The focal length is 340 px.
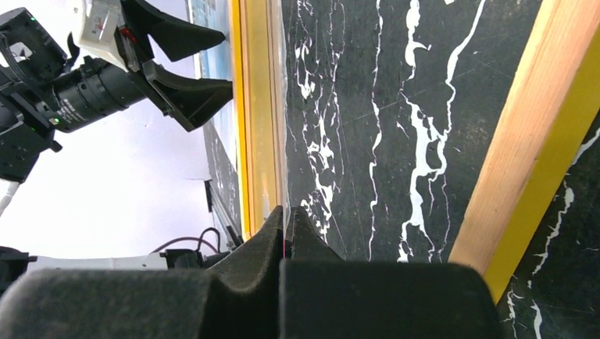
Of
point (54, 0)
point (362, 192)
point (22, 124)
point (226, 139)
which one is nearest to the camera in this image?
point (362, 192)

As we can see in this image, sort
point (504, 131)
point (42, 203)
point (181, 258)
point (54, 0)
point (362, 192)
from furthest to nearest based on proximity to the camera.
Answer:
1. point (42, 203)
2. point (54, 0)
3. point (181, 258)
4. point (362, 192)
5. point (504, 131)

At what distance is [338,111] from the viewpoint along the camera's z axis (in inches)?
8.84

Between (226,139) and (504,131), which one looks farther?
(226,139)

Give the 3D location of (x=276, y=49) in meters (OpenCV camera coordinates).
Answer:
(-0.020, -0.107, 0.303)

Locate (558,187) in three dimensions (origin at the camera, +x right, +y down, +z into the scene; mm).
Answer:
(84, 6, 107)

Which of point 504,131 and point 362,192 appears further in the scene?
point 362,192

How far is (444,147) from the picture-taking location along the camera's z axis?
0.15 m

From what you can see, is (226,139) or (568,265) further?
(226,139)

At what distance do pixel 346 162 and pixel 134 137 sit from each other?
28.05 inches

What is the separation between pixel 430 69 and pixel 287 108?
0.17 metres

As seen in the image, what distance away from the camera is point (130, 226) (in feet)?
2.86

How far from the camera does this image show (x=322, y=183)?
0.27 metres

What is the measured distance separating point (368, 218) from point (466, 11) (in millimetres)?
128

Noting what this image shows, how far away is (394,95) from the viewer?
0.563ft

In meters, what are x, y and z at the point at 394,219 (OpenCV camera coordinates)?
(0.054, 0.029, 0.191)

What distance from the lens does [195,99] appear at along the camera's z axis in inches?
14.78

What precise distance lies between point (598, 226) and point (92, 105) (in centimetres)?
41.3

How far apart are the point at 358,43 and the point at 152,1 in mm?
688

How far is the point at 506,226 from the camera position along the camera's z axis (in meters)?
0.11

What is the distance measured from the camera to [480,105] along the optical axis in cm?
12.8

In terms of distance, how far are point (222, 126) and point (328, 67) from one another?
1.199ft

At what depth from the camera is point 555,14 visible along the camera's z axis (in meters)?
0.09
